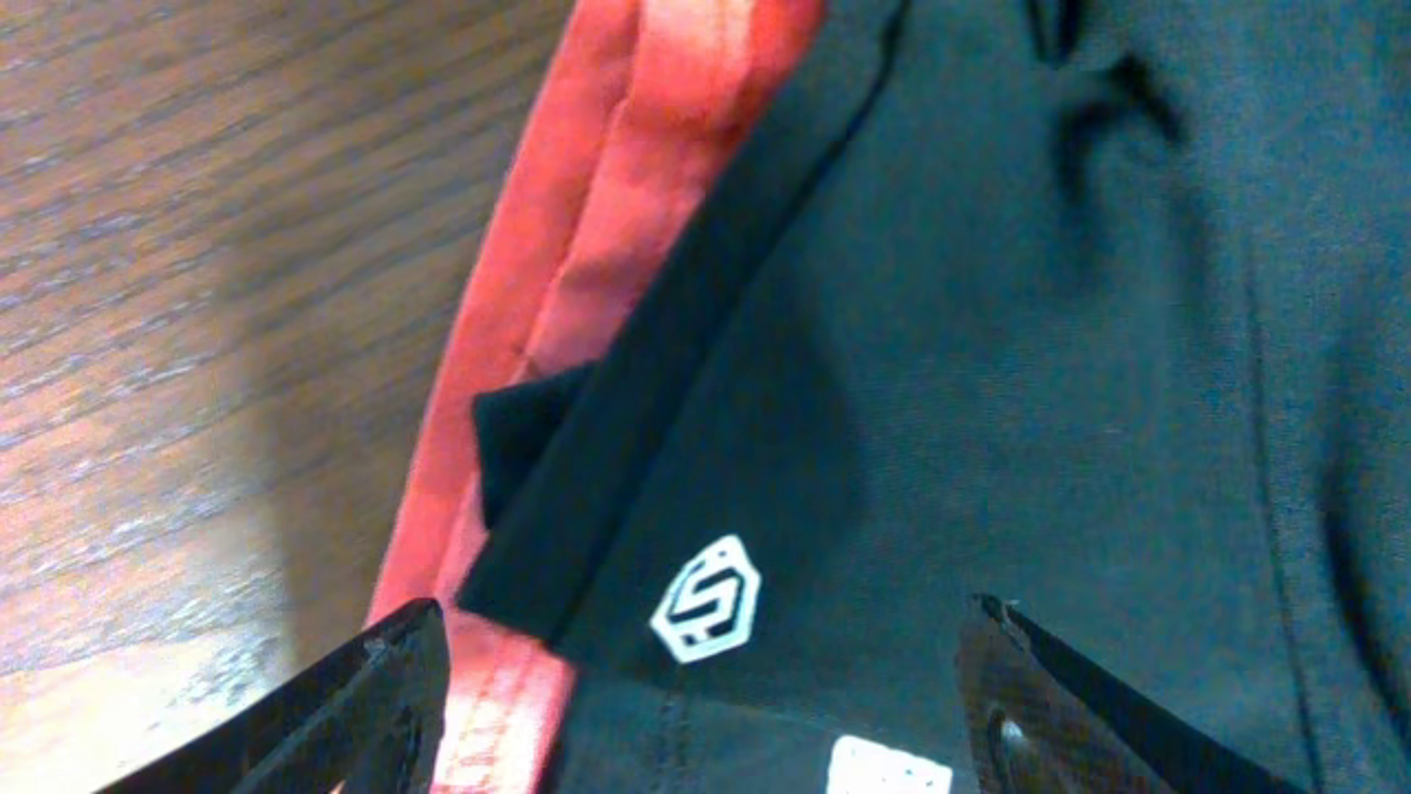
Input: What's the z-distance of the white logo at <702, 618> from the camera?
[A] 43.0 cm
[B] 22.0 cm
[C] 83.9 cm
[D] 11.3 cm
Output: D
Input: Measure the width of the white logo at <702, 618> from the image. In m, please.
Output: 0.018 m
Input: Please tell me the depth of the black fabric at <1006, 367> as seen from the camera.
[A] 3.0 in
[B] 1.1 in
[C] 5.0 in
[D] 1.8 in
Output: C
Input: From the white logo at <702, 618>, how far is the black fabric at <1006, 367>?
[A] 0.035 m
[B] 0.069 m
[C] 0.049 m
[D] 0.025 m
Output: B
